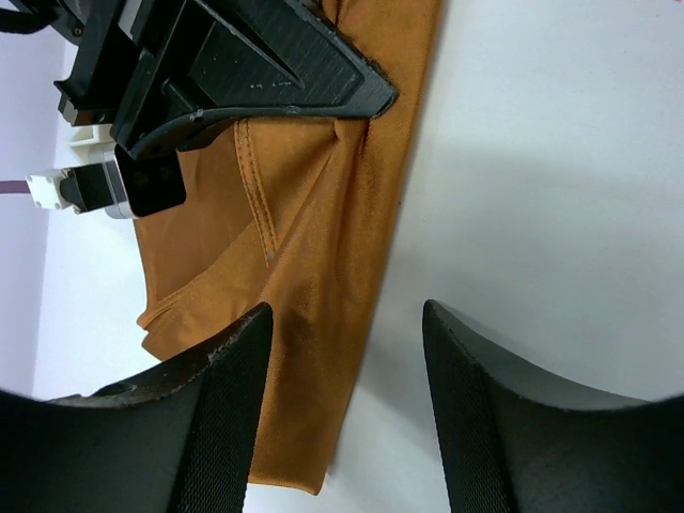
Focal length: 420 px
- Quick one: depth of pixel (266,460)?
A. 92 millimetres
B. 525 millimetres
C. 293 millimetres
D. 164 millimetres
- D.
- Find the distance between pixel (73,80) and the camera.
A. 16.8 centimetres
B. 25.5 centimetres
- A.
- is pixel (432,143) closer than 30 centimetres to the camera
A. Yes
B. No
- A.
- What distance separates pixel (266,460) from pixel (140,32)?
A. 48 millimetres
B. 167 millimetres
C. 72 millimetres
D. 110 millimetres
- B.
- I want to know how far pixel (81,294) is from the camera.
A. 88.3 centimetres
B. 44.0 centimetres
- B.
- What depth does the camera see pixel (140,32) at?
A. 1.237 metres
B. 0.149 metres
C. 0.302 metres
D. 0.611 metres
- B.
